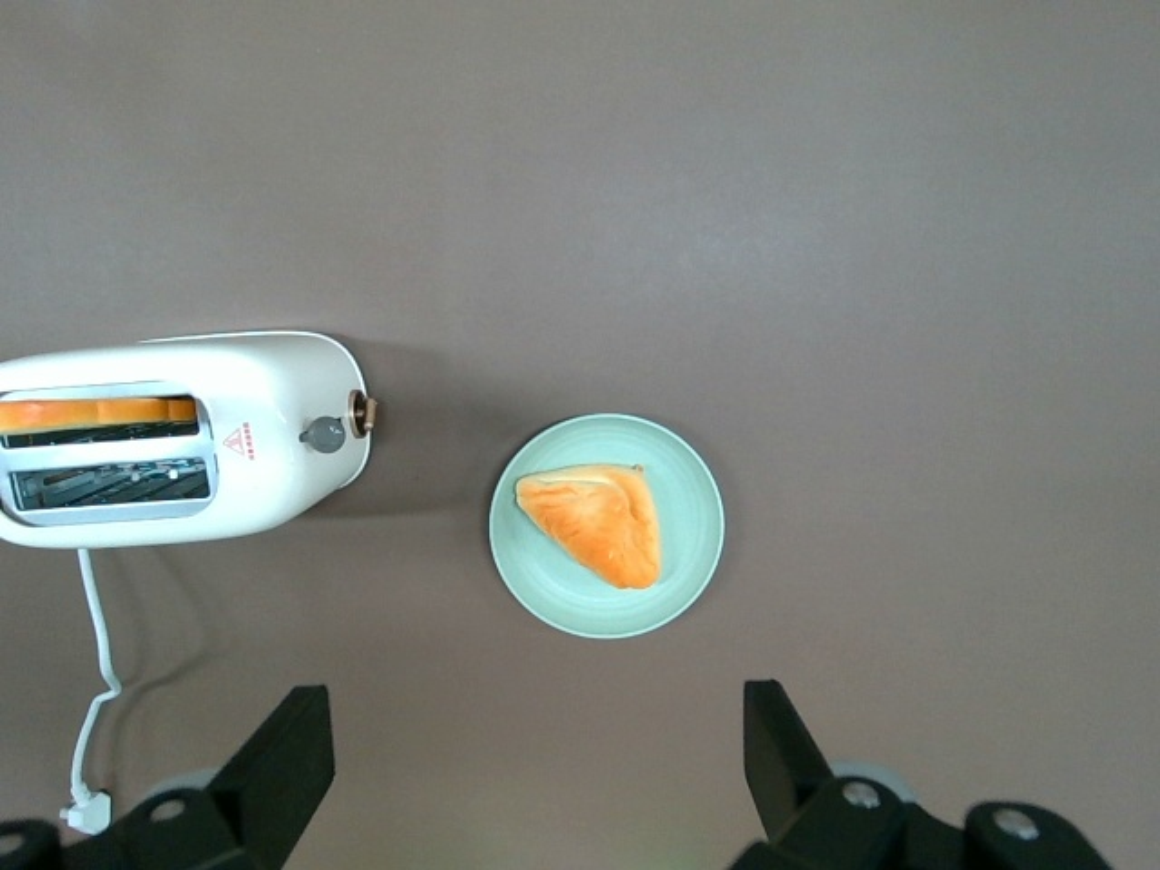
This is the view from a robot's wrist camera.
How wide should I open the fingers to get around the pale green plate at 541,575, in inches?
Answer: Approximately 7.9 inches.
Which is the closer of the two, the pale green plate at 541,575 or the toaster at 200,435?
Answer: The toaster.
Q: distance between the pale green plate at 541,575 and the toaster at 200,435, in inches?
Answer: Approximately 11.7 inches.
